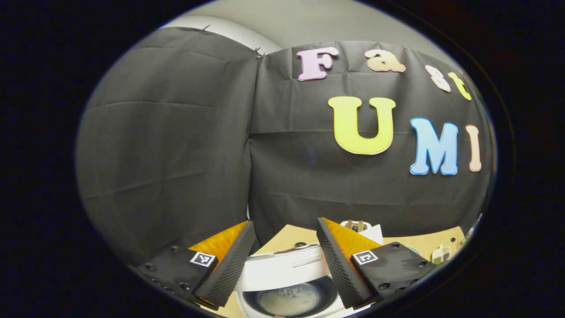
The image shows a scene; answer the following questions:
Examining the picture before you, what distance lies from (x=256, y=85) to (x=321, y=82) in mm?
533

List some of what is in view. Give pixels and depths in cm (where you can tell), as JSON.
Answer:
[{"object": "toaster", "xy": [357, 226], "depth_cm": 40.2}, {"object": "white lid", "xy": [287, 267]}]

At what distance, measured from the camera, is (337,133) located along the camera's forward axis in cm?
63.7

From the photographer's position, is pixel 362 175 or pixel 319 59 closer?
pixel 362 175

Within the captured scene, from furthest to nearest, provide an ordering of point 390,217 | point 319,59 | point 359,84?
1. point 319,59
2. point 359,84
3. point 390,217

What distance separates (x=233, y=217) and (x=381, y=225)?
903 mm

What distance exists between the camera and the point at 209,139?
699mm

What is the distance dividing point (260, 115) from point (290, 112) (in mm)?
225

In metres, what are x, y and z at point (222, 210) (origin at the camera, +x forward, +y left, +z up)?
(0.767, 0.379, -0.362)

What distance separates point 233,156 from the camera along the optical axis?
0.843 meters

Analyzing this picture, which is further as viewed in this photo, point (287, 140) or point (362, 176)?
point (287, 140)

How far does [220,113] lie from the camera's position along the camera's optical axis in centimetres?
74.0

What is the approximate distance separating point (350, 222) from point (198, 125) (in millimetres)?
873

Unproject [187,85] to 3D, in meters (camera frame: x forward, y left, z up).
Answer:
(0.521, 0.510, 0.445)

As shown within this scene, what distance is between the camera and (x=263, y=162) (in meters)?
0.872

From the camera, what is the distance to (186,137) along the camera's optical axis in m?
0.581

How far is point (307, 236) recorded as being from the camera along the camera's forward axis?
2.181 ft

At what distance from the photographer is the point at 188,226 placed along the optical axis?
57.2 cm
